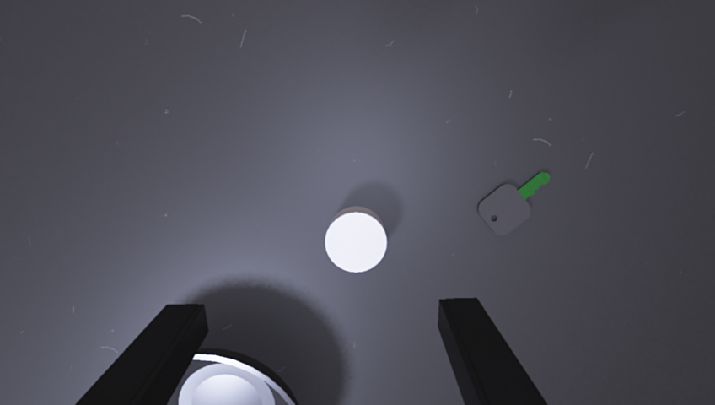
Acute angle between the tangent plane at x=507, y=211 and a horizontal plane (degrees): 0°
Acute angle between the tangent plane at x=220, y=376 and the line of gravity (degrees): 89°
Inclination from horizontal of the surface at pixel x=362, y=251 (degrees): 0°
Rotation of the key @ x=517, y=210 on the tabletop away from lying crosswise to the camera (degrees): 40°
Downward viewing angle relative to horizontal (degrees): 81°
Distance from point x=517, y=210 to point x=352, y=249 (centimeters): 10.2 cm
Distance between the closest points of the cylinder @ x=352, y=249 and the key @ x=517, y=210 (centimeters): 5.8 cm
